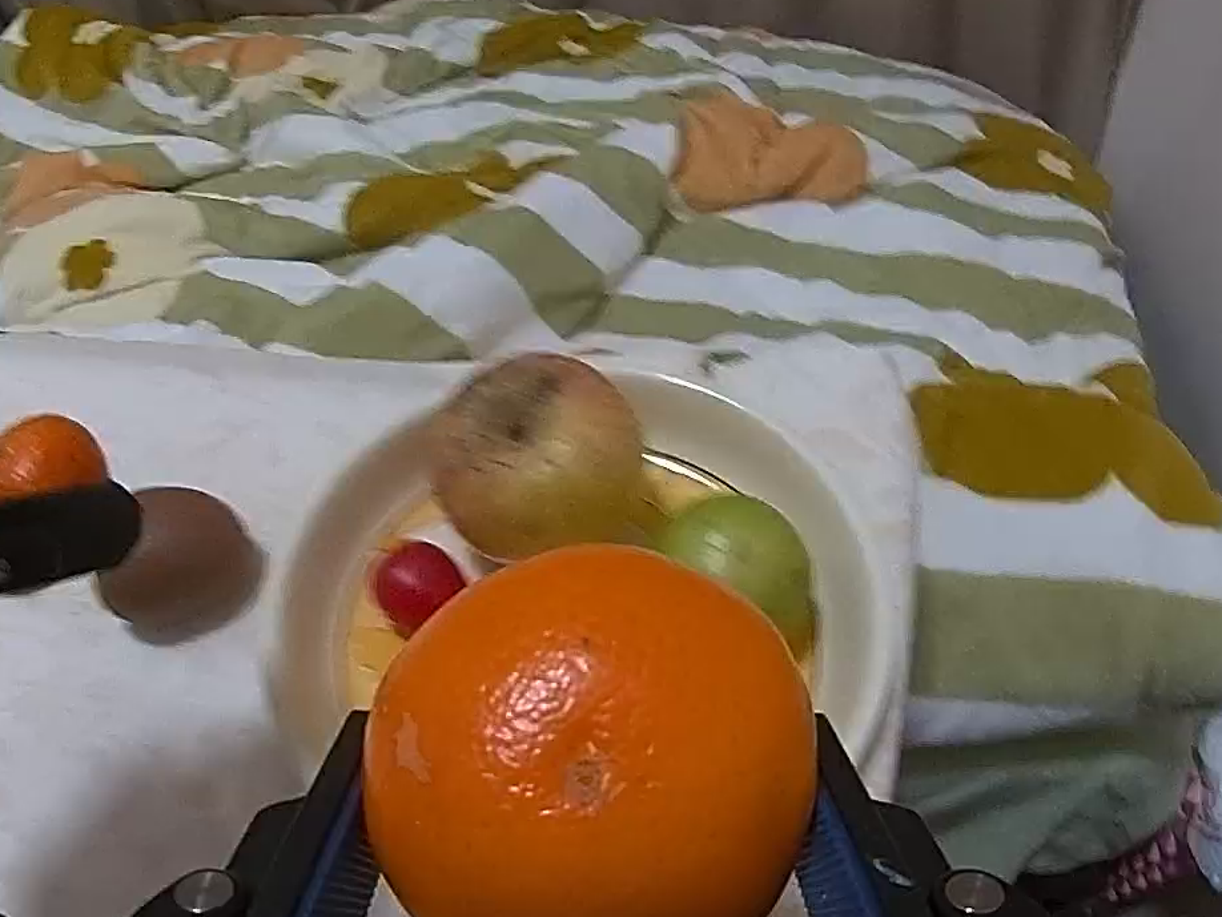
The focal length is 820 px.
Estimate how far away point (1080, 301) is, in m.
0.639
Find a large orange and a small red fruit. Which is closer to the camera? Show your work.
Large orange: at (591, 744), depth ≈ 8.5 cm
Small red fruit: at (414, 575), depth ≈ 26.2 cm
Depths: 8.5 < 26.2
Closer to the camera: large orange
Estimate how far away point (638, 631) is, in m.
0.091
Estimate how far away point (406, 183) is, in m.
0.738
